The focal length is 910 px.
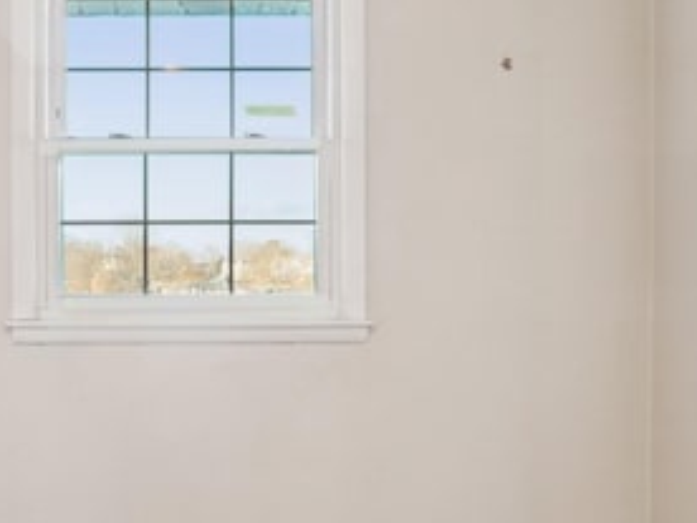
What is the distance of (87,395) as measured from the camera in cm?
275

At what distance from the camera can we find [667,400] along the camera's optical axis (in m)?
2.86

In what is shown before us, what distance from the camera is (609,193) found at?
2.98 meters

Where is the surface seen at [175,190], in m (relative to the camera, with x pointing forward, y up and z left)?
(2.90, 0.22, 0.56)

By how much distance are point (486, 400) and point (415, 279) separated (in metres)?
0.44

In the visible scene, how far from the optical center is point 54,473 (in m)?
2.72

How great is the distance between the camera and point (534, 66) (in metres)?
2.97

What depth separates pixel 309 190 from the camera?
9.75ft

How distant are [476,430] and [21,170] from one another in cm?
163

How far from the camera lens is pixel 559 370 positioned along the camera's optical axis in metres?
2.93

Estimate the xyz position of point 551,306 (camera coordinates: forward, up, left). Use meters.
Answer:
(2.93, -0.15, -0.63)

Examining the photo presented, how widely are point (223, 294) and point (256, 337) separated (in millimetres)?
200

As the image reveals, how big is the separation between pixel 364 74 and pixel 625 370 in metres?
1.24

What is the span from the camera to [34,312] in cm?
273

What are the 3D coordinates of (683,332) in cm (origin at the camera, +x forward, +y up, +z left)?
(280, -22, -98)

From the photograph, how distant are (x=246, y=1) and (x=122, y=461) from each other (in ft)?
4.99

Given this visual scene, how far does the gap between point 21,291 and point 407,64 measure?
4.56 feet

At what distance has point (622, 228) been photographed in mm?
2978
